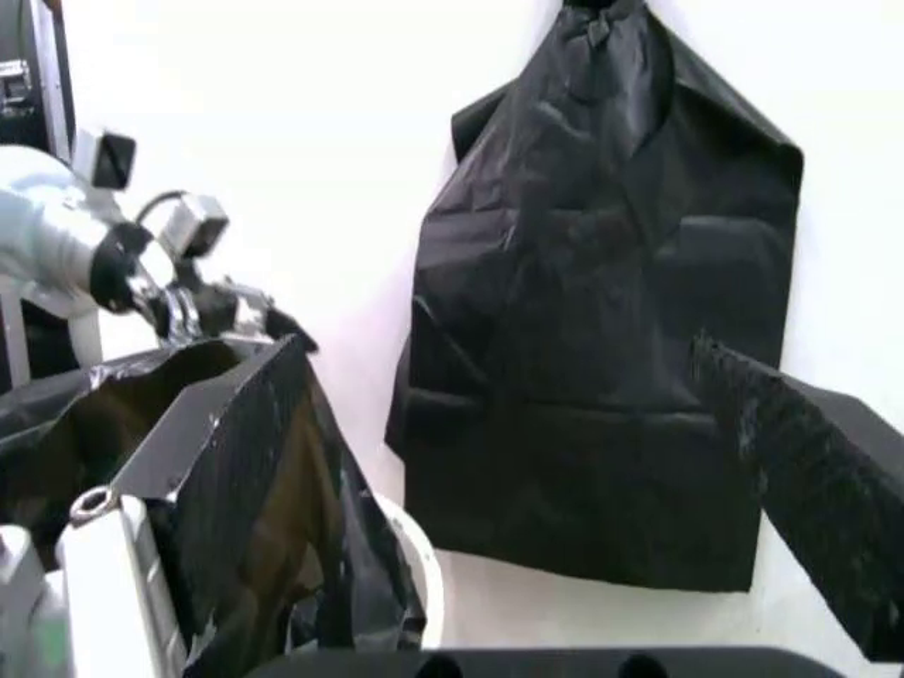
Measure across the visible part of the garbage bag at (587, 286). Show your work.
Physical size ≈ 29.6 cm
Opposite edges: (415, 264), (784, 311)
Size in the image = √((784 − 415)² + (311 − 264)²) = 372 px
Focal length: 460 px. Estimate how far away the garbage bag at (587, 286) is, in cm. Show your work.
Distance = focal length × physical size ÷ size in the image = 460 × 29.6 ÷ 372 = 36.6 cm
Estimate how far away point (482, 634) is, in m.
0.513
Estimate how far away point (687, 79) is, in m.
0.334
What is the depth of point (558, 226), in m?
0.372
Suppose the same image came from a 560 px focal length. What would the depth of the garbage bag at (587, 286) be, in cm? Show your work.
Distance = focal length × physical size ÷ size in the image = 560 × 29.6 ÷ 372 = 44.6 cm
